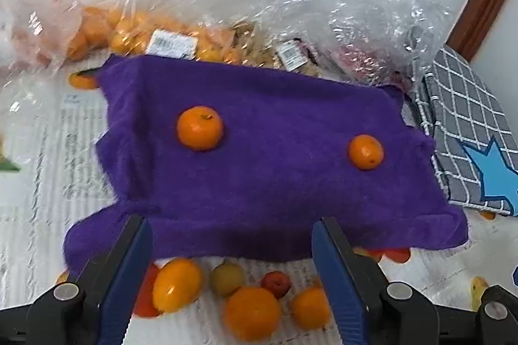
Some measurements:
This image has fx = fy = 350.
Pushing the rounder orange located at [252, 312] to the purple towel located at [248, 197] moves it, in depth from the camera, farther
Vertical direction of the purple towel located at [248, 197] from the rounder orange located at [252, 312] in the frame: up
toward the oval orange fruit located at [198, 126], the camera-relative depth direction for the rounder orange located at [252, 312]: farther
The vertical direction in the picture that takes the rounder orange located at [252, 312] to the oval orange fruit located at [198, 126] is up.
